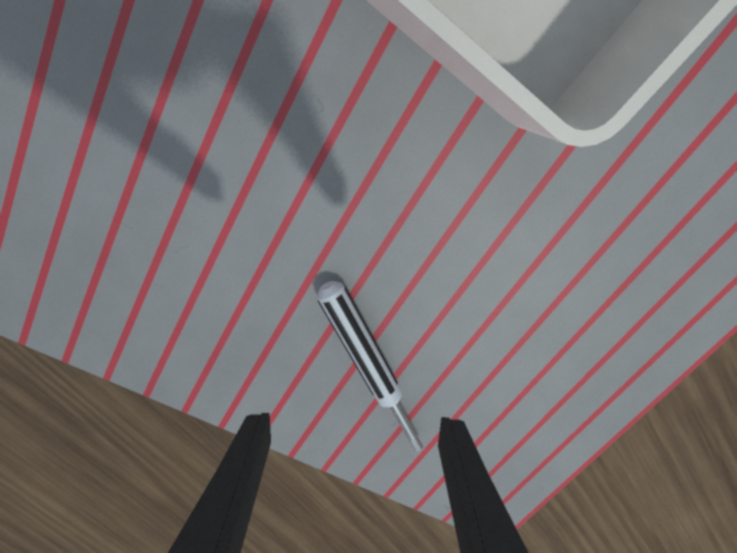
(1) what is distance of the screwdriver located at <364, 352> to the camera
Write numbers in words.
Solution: Nine inches
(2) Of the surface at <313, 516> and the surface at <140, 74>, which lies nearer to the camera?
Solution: The surface at <140, 74>
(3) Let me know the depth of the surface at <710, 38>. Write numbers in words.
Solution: Seven inches
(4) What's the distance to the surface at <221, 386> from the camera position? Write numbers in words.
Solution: Ten inches
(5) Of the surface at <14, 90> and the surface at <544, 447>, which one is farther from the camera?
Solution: The surface at <544, 447>
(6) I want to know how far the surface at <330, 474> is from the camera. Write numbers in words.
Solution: Eleven inches
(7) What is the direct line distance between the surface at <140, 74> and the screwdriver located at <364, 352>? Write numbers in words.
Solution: Six inches
